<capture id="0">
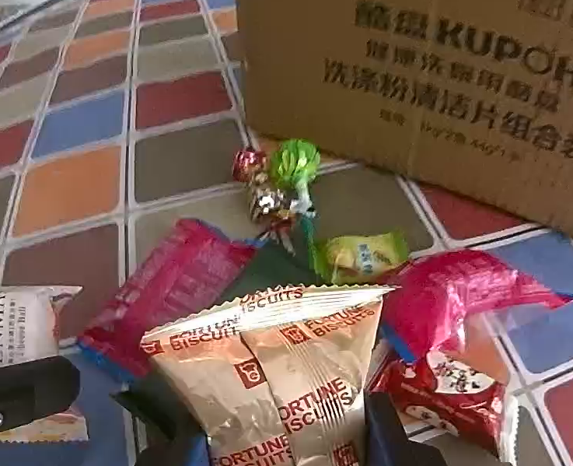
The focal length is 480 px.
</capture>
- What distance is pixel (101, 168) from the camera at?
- 27.2 cm
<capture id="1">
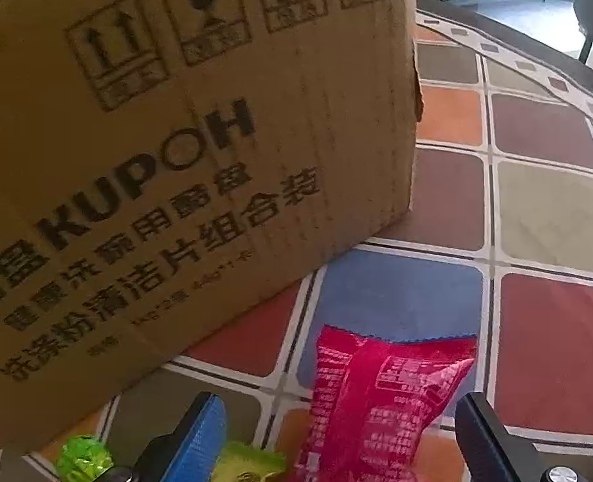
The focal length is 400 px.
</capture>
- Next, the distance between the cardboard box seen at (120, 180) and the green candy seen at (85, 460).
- 10.5 cm
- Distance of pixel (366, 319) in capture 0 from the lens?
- 11.4 cm
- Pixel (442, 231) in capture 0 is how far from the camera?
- 22.4 cm
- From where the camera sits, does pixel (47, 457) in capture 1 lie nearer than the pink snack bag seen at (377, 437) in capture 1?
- No
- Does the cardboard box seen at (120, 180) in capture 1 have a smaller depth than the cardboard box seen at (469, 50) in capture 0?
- Yes
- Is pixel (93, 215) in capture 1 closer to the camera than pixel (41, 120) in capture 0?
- Yes
